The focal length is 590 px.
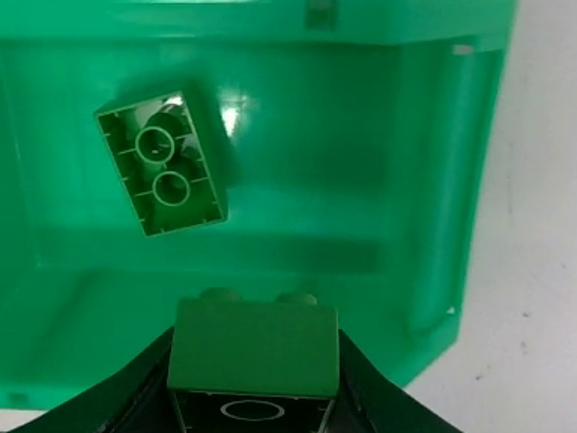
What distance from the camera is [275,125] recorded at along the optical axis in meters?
0.22

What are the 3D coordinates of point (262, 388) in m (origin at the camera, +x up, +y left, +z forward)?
(-0.032, 0.005, 0.108)

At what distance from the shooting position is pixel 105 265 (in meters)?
0.24

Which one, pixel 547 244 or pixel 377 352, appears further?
pixel 547 244

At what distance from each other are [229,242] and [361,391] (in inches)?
5.67

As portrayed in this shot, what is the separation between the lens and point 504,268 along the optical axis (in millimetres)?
238

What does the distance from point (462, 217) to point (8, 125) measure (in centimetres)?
16.3

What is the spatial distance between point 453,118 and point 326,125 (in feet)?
0.18

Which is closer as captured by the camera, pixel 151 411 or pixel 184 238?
pixel 151 411

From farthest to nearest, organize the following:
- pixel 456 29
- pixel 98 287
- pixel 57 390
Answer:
pixel 98 287 > pixel 57 390 > pixel 456 29

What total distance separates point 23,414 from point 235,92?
19.4 cm

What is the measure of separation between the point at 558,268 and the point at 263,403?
6.68 inches

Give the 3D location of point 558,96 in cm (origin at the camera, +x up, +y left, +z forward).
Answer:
(4.2, -9.5, 21.1)

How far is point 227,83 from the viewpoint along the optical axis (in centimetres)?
21.2

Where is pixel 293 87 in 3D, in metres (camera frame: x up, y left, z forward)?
(0.045, -0.002, 0.211)

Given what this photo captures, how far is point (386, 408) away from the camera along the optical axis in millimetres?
90

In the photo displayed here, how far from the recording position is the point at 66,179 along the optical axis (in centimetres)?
22.7

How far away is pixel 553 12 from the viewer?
20.1 cm

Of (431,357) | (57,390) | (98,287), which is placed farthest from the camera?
(98,287)

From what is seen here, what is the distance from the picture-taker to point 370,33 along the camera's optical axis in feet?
0.43

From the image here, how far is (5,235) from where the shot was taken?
0.21 metres
